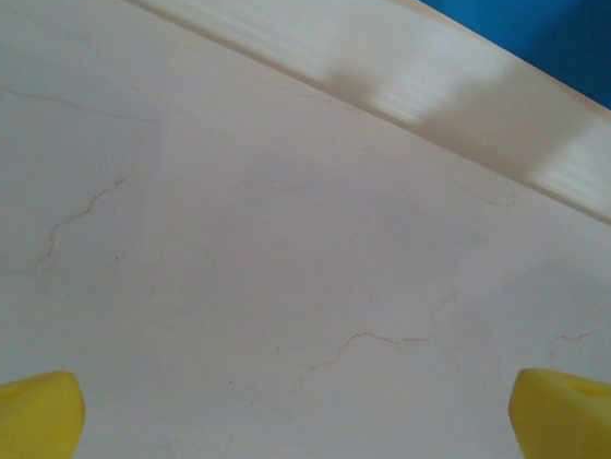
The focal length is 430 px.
Prompt: Quick one: depth of the surface at (153, 405)? Answer in centimetres.
Response: 23.6 cm

Prompt: Tell which is farther away: the surface at (571, 403) or the surface at (316, 344).
Response: the surface at (316, 344)

Prompt: Is the surface at (291, 223) nearer the camera than the surface at (226, 349), or is it the reverse?
Response: the surface at (226, 349)

Prompt: Distance from camera: which is greater, the surface at (275, 103) or the surface at (464, 339)?
Response: the surface at (275, 103)

Prompt: dist the surface at (291, 223) to the surface at (316, 344)? Answer in centimetres.
Response: 10.5 cm

